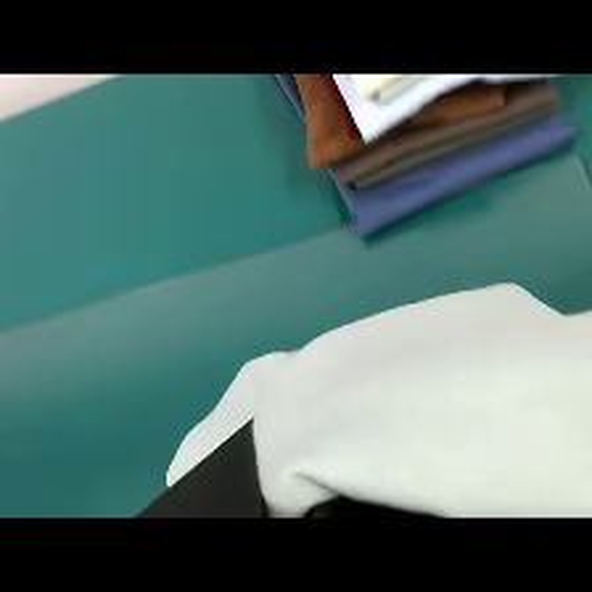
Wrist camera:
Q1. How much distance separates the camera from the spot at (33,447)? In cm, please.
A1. around 58.3 cm

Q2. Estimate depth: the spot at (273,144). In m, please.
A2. around 0.628 m

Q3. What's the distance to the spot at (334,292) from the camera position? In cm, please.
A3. around 54.6 cm

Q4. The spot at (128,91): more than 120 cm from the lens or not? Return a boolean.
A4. false

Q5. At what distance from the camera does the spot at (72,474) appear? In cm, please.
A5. around 55.9 cm

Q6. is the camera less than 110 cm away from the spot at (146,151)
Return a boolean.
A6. true

